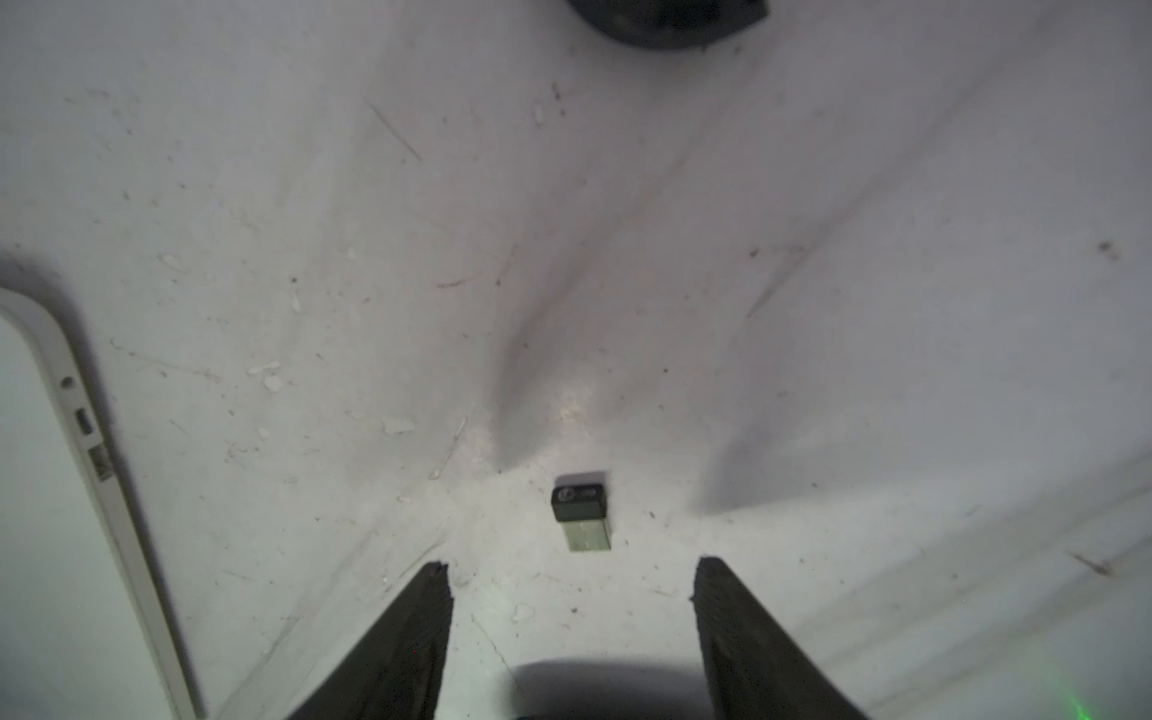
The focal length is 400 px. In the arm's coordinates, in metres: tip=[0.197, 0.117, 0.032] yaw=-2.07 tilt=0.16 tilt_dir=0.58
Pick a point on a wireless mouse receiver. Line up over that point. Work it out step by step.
Wireless mouse receiver: pixel (579, 518)
Going straight down, the gripper lands at: (579, 527)
Offset right in the image ≈ 0.000 m
Offset up in the image ≈ 0.004 m
Image right, in the arm's axes = (cos(yaw), sin(yaw)) = (cos(-2.07), sin(-2.07)) = (-0.479, -0.878)
Image up, in the arm's axes = (-sin(yaw), cos(yaw)) = (0.878, -0.479)
Move = offset right × image right + offset up × image up = 0.000 × (-0.479, -0.878) + 0.004 × (0.878, -0.479) = (0.004, -0.002) m
Goal = tip + move = (0.197, 0.117) + (0.004, -0.002) = (0.201, 0.115) m
Length of the move = √(0.004² + (-0.002)²) = 0.004 m
Lined up before moving (within 0.02 m)? 0.004 < 0.02, so yes
